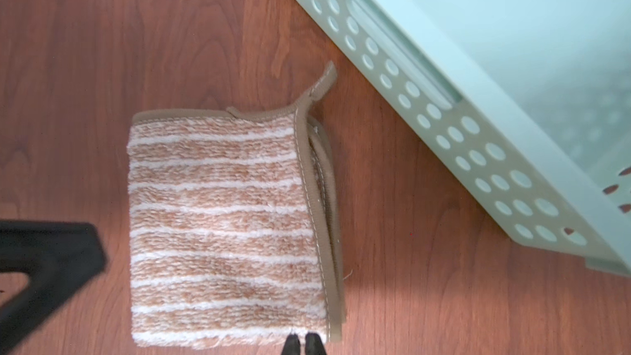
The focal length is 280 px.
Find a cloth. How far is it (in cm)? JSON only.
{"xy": [230, 229], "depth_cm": 16.0}
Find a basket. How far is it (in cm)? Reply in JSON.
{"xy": [416, 122], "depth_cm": 15.5}
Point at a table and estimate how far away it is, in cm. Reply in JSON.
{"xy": [51, 79], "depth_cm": 20.3}
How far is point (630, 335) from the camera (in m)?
0.159
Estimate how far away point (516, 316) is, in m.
0.164
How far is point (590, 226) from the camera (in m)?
0.089
